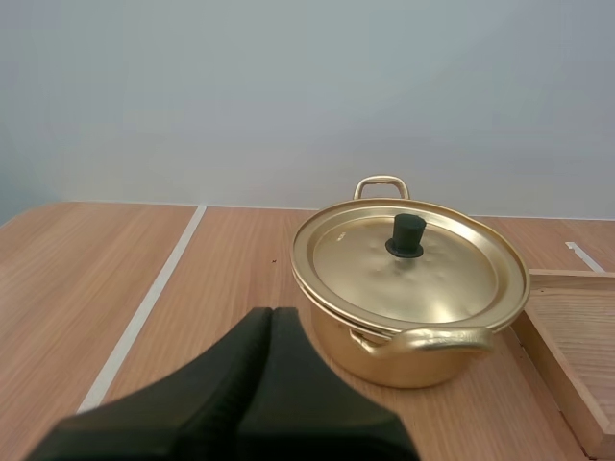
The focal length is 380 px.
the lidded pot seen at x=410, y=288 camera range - 0.24 m.
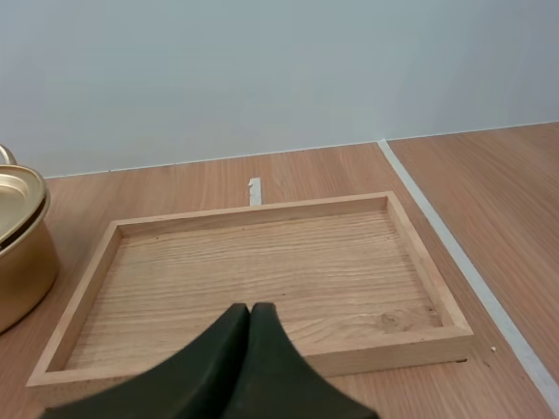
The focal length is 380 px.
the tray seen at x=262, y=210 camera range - 0.34 m.
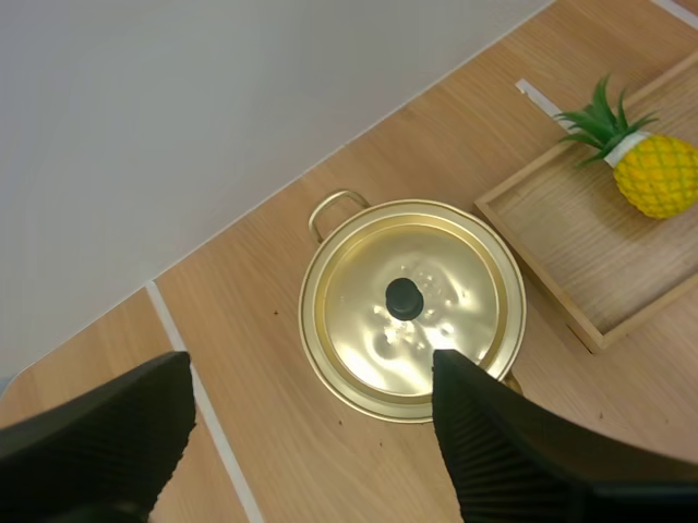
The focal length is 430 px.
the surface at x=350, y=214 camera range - 0.44 m.
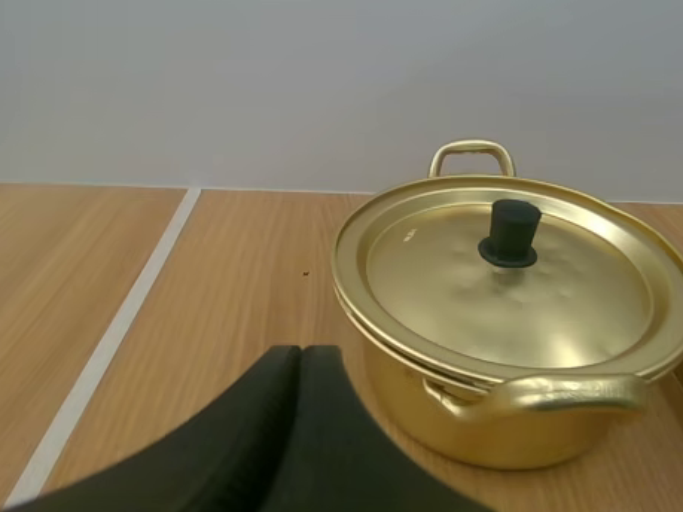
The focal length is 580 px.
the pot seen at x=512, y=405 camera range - 0.21 m.
